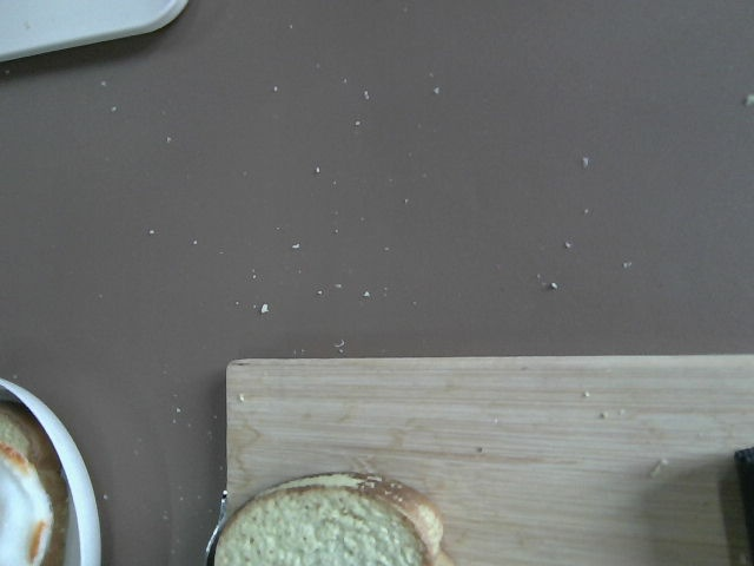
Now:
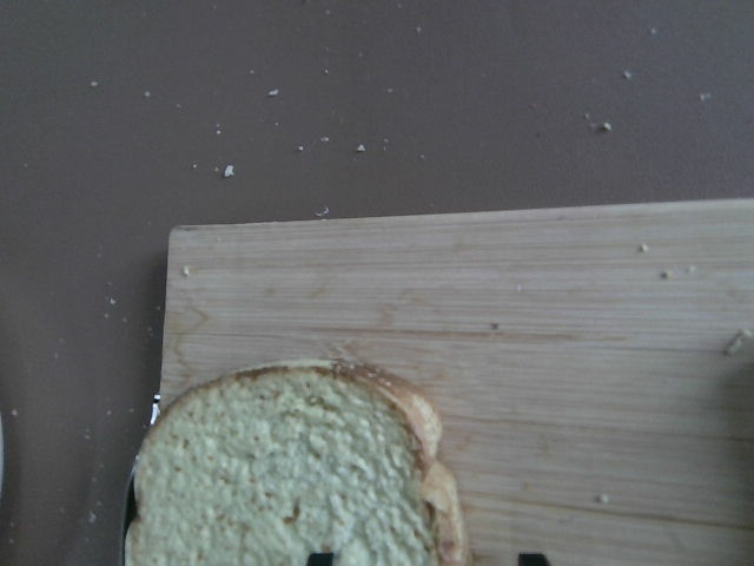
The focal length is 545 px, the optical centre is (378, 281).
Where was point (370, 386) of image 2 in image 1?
[386, 503]
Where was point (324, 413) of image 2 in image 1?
[354, 521]
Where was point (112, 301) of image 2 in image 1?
[178, 409]
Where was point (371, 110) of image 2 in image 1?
[377, 263]
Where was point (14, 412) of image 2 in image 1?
[105, 496]
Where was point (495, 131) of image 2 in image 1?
[475, 286]
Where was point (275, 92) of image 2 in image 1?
[297, 246]
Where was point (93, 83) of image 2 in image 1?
[151, 231]
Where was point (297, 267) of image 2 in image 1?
[326, 397]
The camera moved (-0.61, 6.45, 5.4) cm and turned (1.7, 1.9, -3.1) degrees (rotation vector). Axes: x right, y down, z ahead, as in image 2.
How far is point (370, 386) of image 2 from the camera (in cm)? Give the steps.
Match in image 1: (386, 503)
Lens distortion: small
Corrected for the turn = (386, 503) rotated by (-1.7, -1.9, 3.1) degrees = (355, 522)
Shift in y = 522 − 386 = 136 px
Pixels from centre = 522 − 281 = 241 px
Depth = (focal length × move down − pixels from centre × move ahead) ÷ shift = (545 × 6.45 − 241 × 5.4) ÷ 136 = (3515.25 − 1301.4) ÷ 136 = 2213.85 ÷ 136 = 16.3 cm
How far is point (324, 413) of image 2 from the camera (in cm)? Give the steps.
Match in image 1: (354, 521)
Lens distortion: small
Corrected for the turn = (354, 521) rotated by (-1.7, -1.9, 3.1) degrees = (322, 539)
Shift in y = 539 − 413 = 126 px
Pixels from centre = 539 − 281 = 258 px
Depth = (focal length × move down − pixels from centre × move ahead) ÷ shift = (545 × 6.45 − 258 × 5.4) ÷ 126 = (3515.25 − 1393.2) ÷ 126 = 2122.05 ÷ 126 = 16.8 cm
